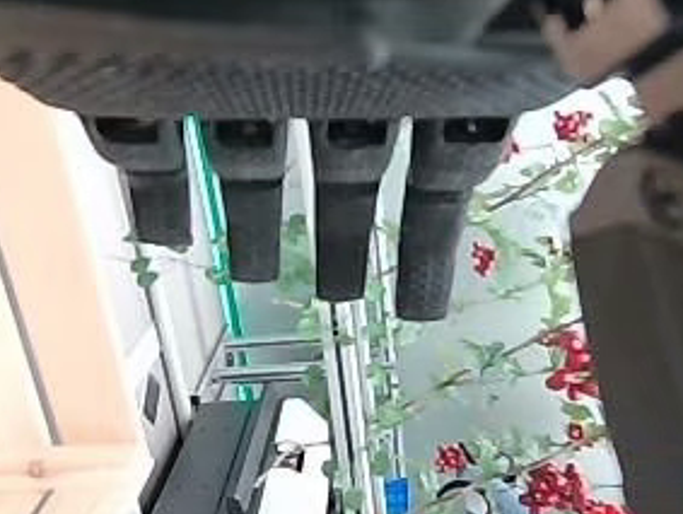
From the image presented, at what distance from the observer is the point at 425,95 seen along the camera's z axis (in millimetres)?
75

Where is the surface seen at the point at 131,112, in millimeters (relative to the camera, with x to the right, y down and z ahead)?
(-24, -16, 85)

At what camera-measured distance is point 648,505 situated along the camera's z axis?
10.0cm

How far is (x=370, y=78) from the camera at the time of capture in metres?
0.070

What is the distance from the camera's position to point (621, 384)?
0.098 m

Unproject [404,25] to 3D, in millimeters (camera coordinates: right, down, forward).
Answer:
(5, -18, 60)

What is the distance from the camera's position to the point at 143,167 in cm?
12.8

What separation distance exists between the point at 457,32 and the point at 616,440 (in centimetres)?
6.7

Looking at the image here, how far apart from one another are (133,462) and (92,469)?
0.026 metres

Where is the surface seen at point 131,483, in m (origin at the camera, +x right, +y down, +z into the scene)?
(-0.126, 0.135, 0.418)

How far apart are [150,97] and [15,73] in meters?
0.014

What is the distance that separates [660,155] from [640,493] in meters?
0.048

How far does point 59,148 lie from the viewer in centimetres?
39.3

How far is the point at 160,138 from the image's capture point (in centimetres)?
12.0

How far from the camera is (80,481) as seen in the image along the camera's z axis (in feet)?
1.376

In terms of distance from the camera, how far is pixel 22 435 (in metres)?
0.440
